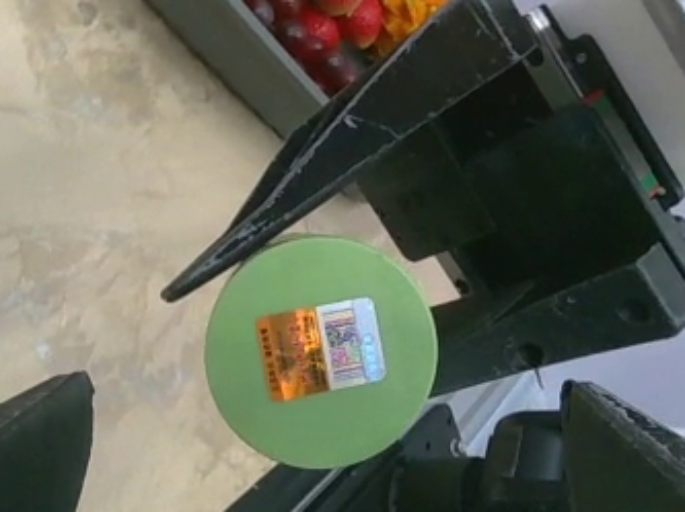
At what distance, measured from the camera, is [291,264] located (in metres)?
0.168

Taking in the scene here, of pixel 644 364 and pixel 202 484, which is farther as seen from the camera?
pixel 644 364

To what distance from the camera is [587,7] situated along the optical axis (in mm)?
195

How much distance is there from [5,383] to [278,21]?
0.931ft

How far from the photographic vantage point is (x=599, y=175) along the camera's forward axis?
0.200 m

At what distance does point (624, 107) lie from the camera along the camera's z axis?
19.8 centimetres

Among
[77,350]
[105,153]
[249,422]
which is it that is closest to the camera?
[249,422]

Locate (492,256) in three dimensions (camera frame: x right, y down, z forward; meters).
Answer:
(0.047, 0.000, 0.249)

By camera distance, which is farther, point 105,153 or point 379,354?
point 105,153

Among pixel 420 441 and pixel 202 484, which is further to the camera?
pixel 420 441

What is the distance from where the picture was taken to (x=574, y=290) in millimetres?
202

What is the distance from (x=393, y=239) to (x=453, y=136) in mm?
51

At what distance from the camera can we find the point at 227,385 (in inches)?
6.58

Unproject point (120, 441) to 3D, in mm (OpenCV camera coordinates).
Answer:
(-107, 90, 390)

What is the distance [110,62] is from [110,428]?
19.1 centimetres

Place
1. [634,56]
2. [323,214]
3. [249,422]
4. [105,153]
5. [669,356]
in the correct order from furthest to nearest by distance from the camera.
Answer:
[669,356]
[323,214]
[105,153]
[634,56]
[249,422]

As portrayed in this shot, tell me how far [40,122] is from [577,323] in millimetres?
285

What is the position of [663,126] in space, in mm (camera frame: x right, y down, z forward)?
(80, -32, 197)

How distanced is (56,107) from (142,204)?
0.216 ft

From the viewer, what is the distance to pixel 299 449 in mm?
169

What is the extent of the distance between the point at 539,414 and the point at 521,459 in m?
0.038

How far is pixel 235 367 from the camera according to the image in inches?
6.58

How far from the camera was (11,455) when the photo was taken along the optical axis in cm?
11.4
